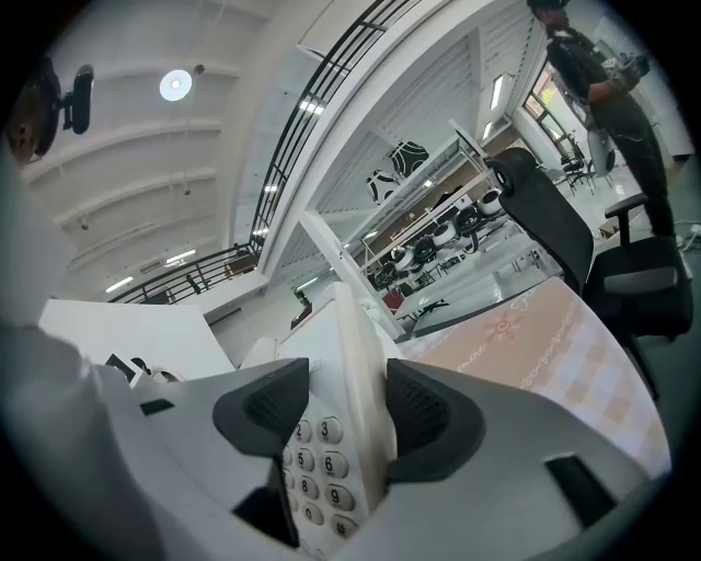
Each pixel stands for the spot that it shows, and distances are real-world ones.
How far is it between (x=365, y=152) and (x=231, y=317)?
198.30 inches

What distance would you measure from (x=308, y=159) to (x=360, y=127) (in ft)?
2.476

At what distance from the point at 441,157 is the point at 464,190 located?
1.479ft

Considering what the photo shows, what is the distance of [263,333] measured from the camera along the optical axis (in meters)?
4.297

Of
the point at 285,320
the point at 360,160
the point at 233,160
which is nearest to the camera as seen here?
the point at 360,160

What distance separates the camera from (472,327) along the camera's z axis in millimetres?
414

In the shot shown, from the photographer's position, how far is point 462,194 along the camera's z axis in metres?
1.197

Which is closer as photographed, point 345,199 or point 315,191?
point 315,191

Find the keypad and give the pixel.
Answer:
(321,470)

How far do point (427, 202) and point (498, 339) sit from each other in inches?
257.28

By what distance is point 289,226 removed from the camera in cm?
264.1

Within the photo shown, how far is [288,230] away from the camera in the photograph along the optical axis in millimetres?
2702

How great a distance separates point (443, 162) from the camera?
1.511 metres

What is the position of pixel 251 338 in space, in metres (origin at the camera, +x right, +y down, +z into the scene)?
(-2.741, 1.669, 4.071)

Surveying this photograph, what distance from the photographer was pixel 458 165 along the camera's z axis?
14.099 ft

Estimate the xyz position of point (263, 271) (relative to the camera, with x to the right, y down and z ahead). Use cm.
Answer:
(-220.1, -18.0, 393.7)

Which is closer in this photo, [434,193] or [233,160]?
[233,160]

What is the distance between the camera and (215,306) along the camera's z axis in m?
3.059
